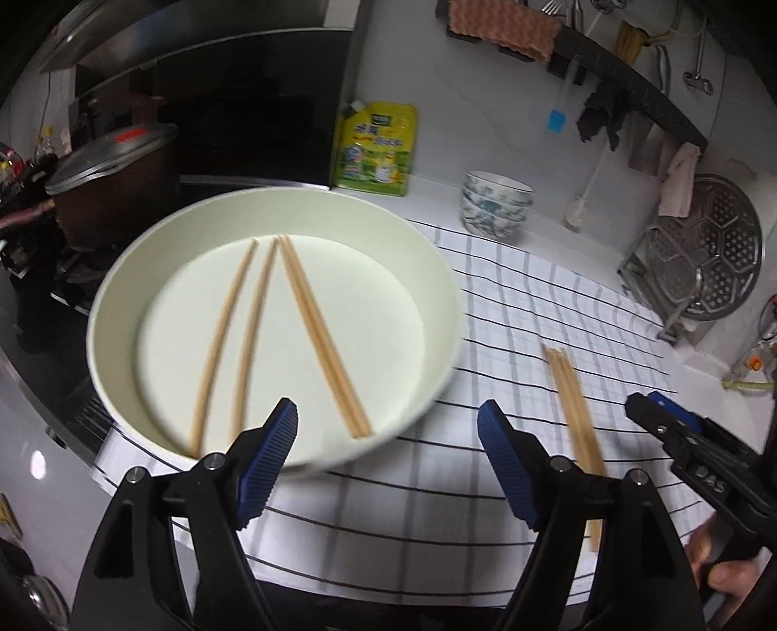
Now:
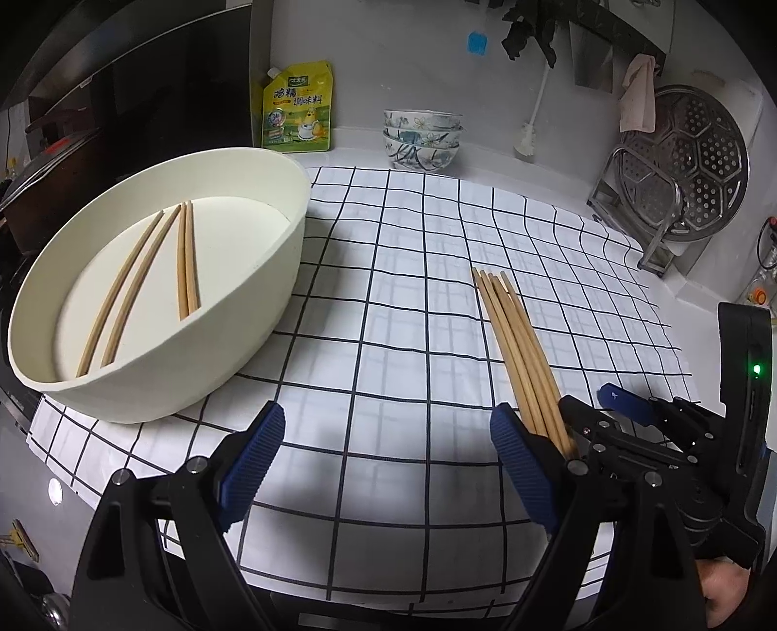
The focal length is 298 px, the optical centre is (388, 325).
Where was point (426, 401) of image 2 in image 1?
hidden
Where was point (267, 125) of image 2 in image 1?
[344, 159]
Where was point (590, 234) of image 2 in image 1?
[623, 310]
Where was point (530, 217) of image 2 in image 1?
[579, 293]
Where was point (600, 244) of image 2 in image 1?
[630, 318]
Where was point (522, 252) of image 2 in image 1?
[574, 328]
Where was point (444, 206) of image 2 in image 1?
[516, 278]
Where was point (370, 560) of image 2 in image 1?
[492, 570]
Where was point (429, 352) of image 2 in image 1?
[520, 417]
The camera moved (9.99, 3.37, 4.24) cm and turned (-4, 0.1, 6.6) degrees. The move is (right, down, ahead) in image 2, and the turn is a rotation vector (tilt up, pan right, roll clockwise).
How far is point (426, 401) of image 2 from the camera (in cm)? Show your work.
Match in image 1: hidden, so can't triangulate
Depth: about 18.2 cm
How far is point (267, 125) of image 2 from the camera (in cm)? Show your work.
Match in image 1: (344, 159)
Lens distortion: too large to triangulate
Depth: about 40.7 cm
